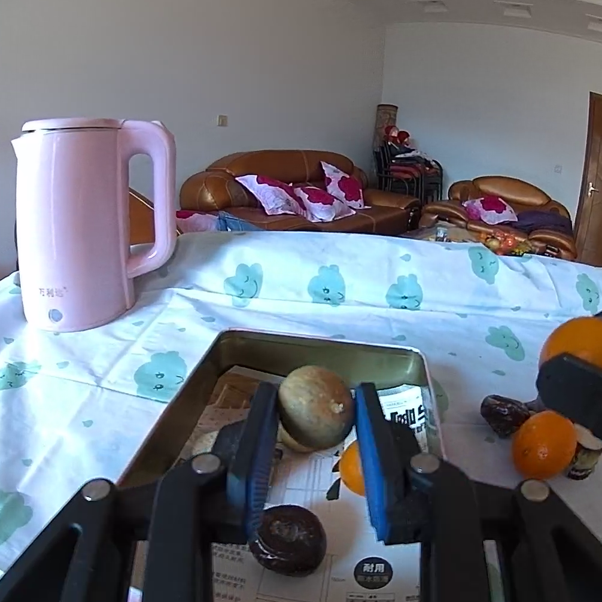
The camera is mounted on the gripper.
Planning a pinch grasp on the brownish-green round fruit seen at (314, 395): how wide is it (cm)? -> 2.2 cm
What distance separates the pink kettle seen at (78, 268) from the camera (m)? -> 0.311 m
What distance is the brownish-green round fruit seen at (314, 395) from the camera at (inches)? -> 4.3 in
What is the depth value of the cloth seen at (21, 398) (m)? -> 0.218 m
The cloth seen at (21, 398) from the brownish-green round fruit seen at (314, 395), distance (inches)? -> 10.5 in
